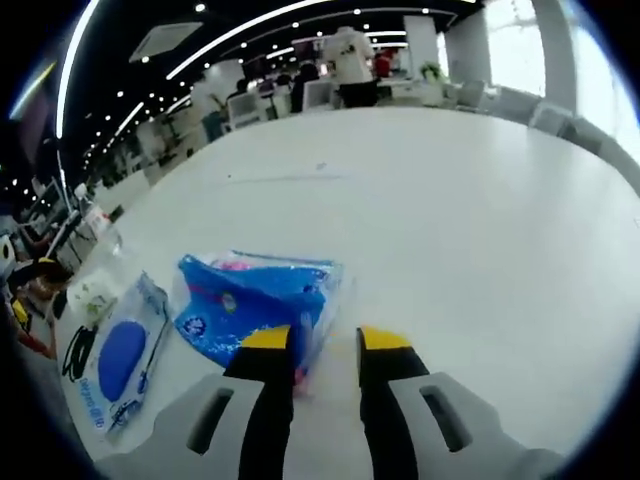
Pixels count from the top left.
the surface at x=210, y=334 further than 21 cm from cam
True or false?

False

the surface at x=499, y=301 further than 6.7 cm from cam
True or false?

True

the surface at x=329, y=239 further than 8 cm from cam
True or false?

True

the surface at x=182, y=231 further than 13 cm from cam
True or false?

True

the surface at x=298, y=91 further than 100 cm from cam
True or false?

True

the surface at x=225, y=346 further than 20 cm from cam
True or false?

False

